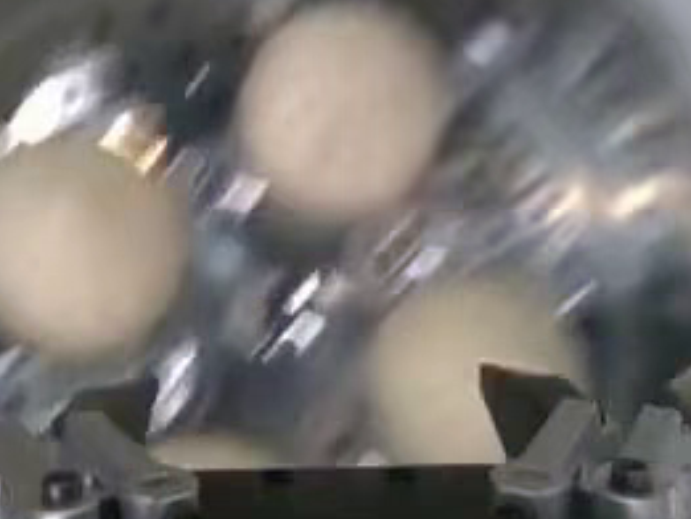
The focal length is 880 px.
> Report the depth value at point (115, 366).
A. 0.552 metres B. 0.163 metres C. 0.300 metres
C.
> hey which is further back, point (483, 59) or point (91, 173)
A. point (483, 59) B. point (91, 173)
A.
> Estimate depth: point (91, 107).
A. 0.819 metres B. 0.313 metres C. 0.506 metres
B.
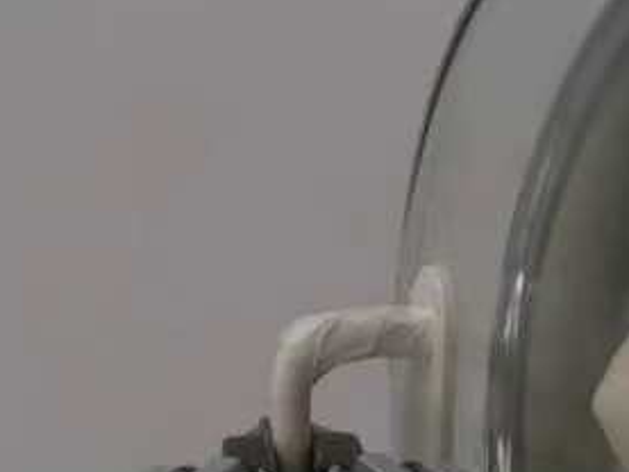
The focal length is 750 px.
> Report the depth value at point (146, 212).
A. 0.277 metres B. 0.390 metres C. 0.549 metres D. 0.196 metres
C.
> Estimate depth: point (110, 348).
A. 0.784 metres B. 0.532 metres
B.
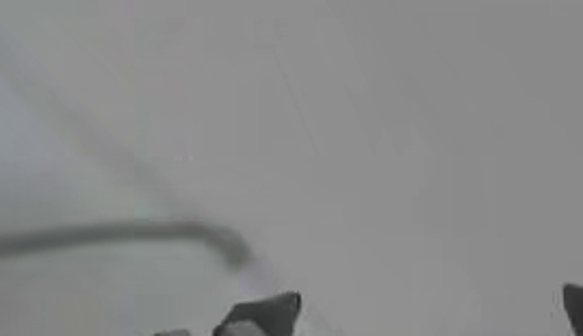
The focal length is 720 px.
> Report the depth value at point (189, 239).
A. 0.555 metres B. 0.272 metres C. 1.132 metres D. 0.133 metres
A.
> Estimate depth: point (386, 170).
A. 0.462 metres B. 0.981 metres C. 0.217 metres
A.
